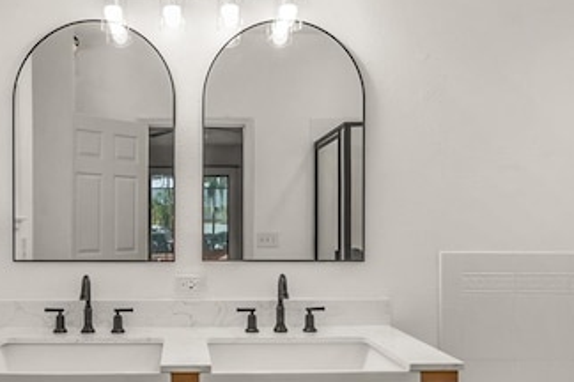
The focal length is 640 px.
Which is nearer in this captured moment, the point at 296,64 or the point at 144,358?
the point at 144,358

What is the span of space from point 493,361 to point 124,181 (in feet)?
4.72

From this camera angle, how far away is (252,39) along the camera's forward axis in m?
2.34

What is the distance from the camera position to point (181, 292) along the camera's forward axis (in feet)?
7.41

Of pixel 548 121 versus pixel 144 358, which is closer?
pixel 144 358

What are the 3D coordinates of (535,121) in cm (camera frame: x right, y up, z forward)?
(86, 24, 245)

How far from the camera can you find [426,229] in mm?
2397

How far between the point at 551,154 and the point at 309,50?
3.05 ft

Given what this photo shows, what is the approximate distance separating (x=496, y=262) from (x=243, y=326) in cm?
92

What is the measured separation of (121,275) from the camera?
7.32ft

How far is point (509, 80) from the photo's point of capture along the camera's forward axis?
245 centimetres

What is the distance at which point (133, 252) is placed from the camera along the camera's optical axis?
2234mm

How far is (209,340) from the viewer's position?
79.3 inches

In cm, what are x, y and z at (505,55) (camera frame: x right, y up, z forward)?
(76, 47, 246)

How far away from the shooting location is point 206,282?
228 centimetres

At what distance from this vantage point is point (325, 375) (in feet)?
5.52

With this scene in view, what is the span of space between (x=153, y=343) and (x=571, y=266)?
1482 mm

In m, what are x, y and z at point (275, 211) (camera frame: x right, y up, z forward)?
(-0.05, -0.07, 2.30)

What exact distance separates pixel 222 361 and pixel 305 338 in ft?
0.92

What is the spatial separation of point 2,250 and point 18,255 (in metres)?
0.06
